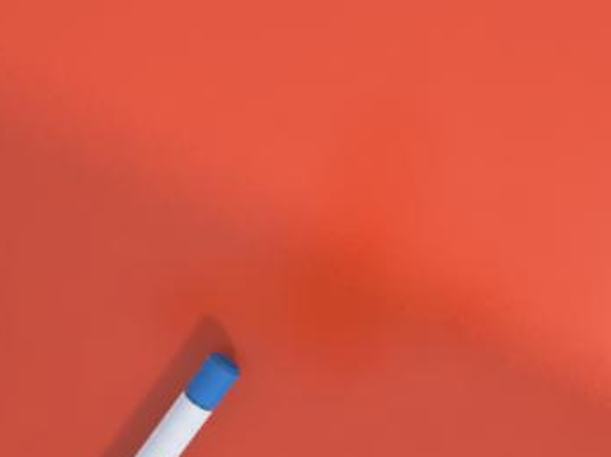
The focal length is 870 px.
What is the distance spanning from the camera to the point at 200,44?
20.2 centimetres

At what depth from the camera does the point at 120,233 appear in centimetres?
20.8

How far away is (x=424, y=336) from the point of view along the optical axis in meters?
0.204

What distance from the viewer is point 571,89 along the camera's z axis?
19.6 cm

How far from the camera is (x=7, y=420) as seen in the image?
0.706 feet

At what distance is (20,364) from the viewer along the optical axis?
0.213 metres

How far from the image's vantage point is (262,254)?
20.6 centimetres

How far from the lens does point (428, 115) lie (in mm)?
199

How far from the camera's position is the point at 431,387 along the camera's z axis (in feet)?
0.673
